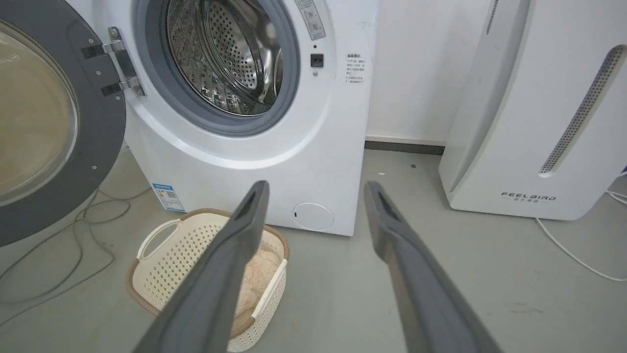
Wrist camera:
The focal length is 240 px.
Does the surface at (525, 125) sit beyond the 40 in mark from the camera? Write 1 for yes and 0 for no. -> 0
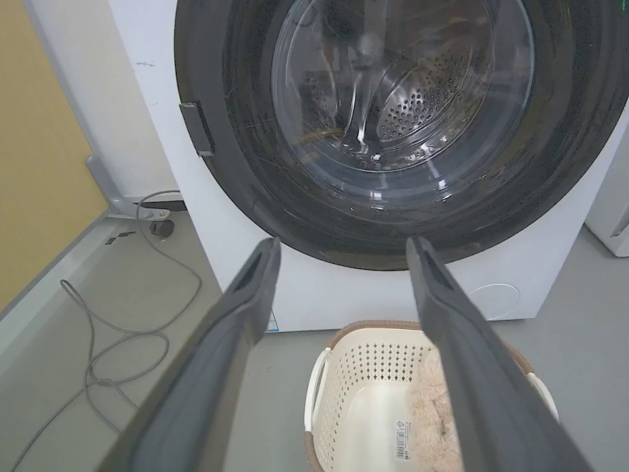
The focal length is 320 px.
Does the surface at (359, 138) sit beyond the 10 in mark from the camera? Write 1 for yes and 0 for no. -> 1
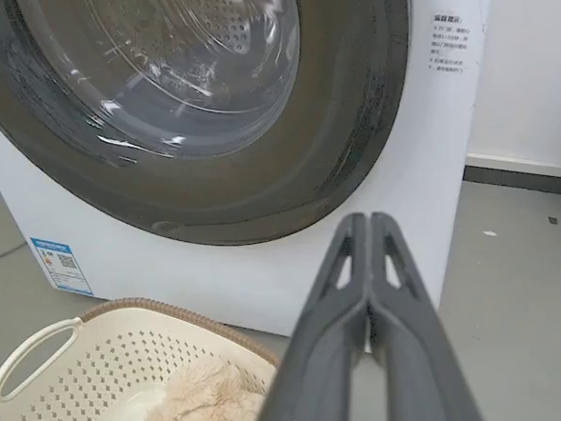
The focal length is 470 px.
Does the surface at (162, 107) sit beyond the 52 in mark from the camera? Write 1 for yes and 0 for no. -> 0
